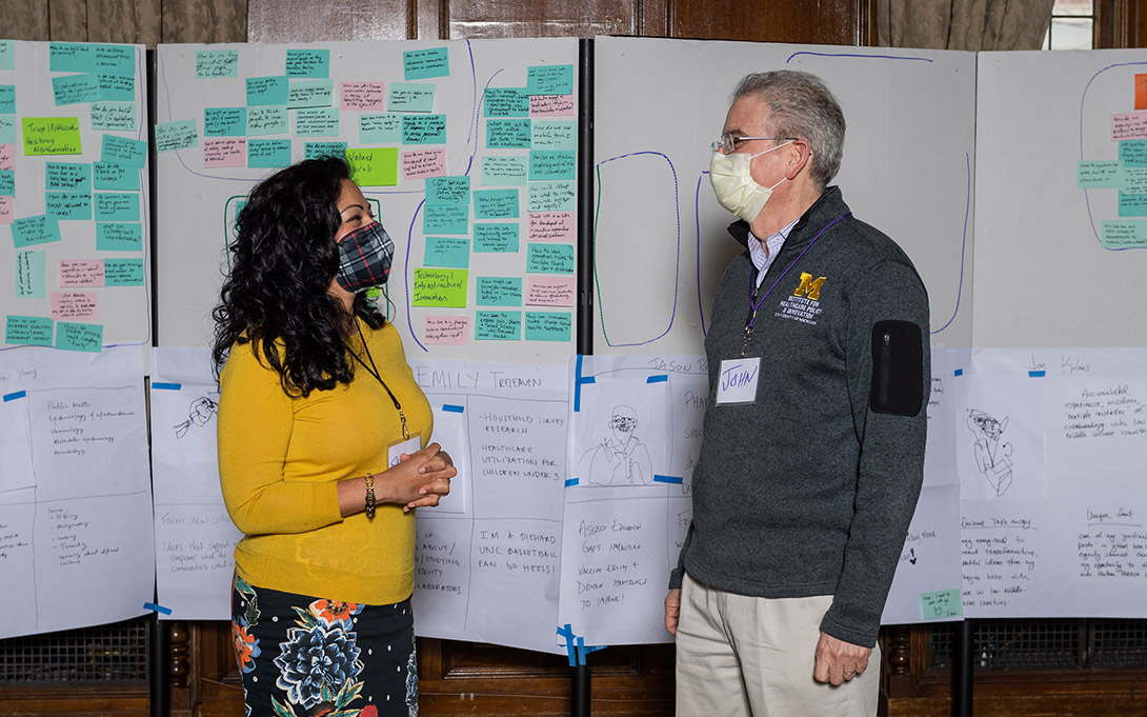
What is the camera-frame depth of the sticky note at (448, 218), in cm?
257.0
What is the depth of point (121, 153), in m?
2.562
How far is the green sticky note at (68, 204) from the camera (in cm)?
255.7
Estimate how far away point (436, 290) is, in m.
2.584
